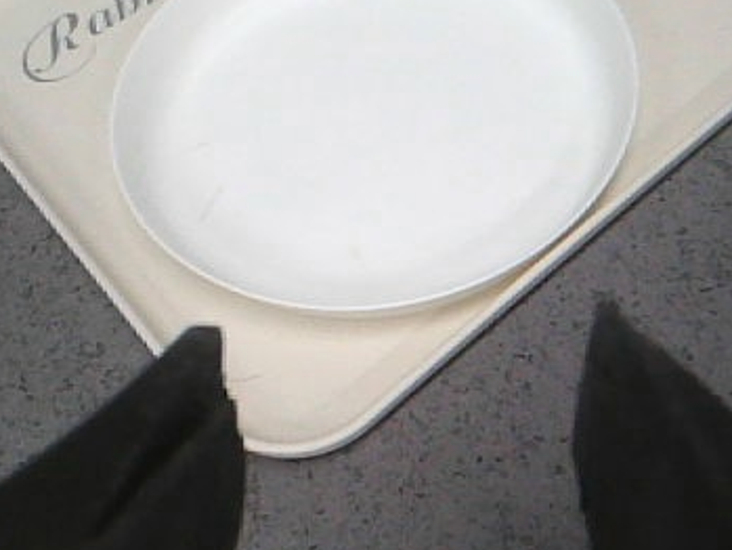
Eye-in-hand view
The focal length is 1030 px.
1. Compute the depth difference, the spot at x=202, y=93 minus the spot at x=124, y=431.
Just about 29.0 centimetres.
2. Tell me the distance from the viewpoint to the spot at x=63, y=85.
39.7 centimetres, roughly.
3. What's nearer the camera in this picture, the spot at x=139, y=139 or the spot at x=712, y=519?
Pretty sure it's the spot at x=712, y=519.
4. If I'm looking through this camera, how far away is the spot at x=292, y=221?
Roughly 34.7 centimetres.
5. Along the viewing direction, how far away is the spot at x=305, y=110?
Around 37.2 centimetres.
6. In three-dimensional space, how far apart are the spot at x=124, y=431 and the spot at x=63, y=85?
~33.1 centimetres
